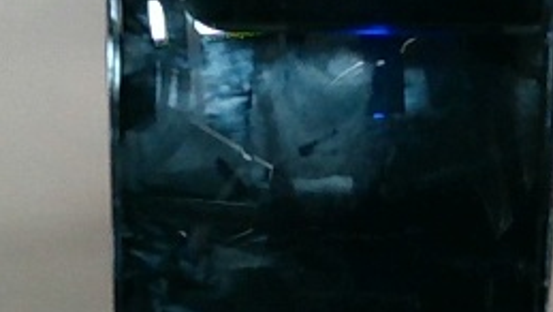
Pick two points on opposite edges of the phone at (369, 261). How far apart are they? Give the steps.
Actual span ≈ 7.2 cm
Endpoints: (116, 261), (547, 261)
Apparent span = 547 - 116 = 431 px
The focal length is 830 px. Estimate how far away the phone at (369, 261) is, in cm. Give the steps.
Distance from the camera = focal length · actual span / apparent span = 830 · 7.2 / 431 = 13.9 cm
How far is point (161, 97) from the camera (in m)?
0.135
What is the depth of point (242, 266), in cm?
13.9
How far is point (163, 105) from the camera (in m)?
0.135
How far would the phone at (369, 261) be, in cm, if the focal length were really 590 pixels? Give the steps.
Distance from the camera = focal length · actual span / apparent span = 590 · 7.2 / 431 = 9.9 cm
